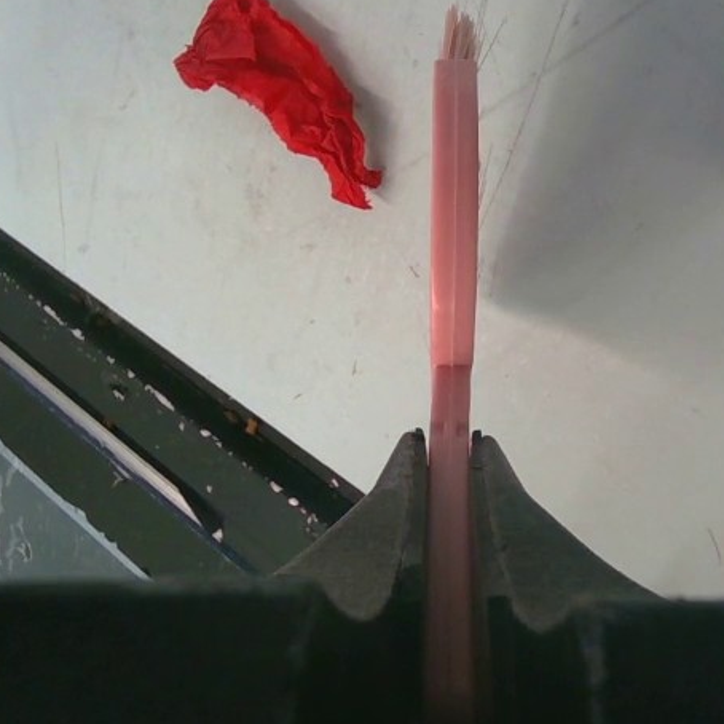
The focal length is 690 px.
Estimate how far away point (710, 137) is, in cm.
24.0
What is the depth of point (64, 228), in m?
0.403
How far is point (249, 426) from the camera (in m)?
0.383
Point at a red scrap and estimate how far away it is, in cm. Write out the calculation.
Pixel: (252, 56)
Opposite edges: (202, 23), (364, 147)
Size in pixels = sqrt((364 - 202)**2 + (147 - 23)**2) = 204 px
Physical size ~ 9.3 cm
Distance = focal length * physical size / size in pixels = 690 * 9.3 / 204 = 31.5 cm
